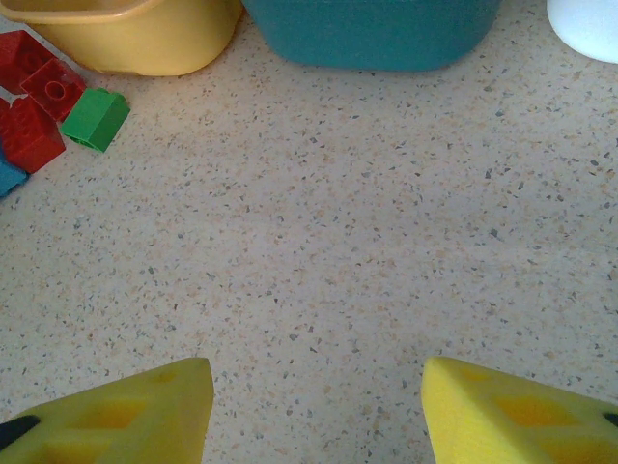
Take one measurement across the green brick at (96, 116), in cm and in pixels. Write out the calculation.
True size ≈ 3.4 cm
Endpoints: (77, 104), (117, 131)
Size in pixels = √((117 − 77)² + (131 − 104)²) = 48 px
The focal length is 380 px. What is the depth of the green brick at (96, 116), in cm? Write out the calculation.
Distance from the camera = focal length × true size / size in pixels = 380 × 3.4 / 48 = 26.9 cm
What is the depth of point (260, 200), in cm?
22.1
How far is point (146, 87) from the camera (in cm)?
27.7
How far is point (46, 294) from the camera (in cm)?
23.8
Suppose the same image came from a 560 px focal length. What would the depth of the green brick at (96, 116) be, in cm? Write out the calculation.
Distance from the camera = focal length × true size / size in pixels = 560 × 3.4 / 48 = 39.7 cm
